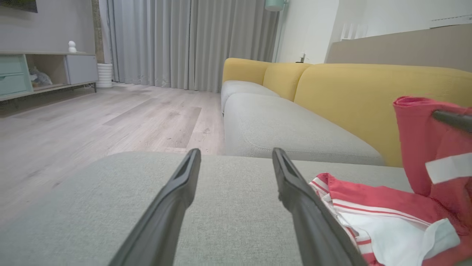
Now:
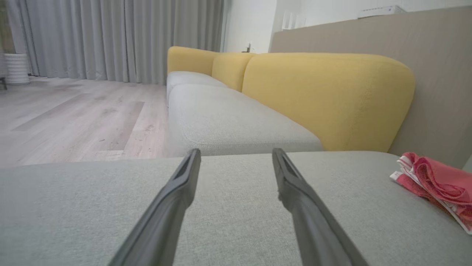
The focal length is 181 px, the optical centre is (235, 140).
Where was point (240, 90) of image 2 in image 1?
[292, 100]
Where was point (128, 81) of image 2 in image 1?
[187, 88]
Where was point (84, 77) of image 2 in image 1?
[153, 84]
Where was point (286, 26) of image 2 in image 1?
[345, 36]
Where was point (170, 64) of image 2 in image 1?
[225, 74]
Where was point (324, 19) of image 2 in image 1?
[389, 28]
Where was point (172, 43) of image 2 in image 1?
[227, 55]
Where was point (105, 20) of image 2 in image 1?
[173, 36]
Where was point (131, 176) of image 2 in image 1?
[217, 166]
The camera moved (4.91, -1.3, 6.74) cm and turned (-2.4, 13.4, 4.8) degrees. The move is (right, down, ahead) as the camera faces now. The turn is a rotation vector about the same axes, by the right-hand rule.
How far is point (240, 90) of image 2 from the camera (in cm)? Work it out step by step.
In image 1: (292, 100)
Lens distortion: small
Without the rotation = (292, 100) rotated by (2.4, -13.4, -4.8) degrees = (245, 91)
Shift in x = 245 - 240 = 5 px, too small to triangulate
Depth ≈ 164.0 cm
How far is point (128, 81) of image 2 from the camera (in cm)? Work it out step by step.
In image 1: (187, 88)
Lens distortion: small
Without the rotation = (187, 88) rotated by (2.4, -13.4, -4.8) degrees = (131, 81)
Shift in x = 131 - 128 = 3 px, too small to triangulate
Depth ≈ 305.1 cm
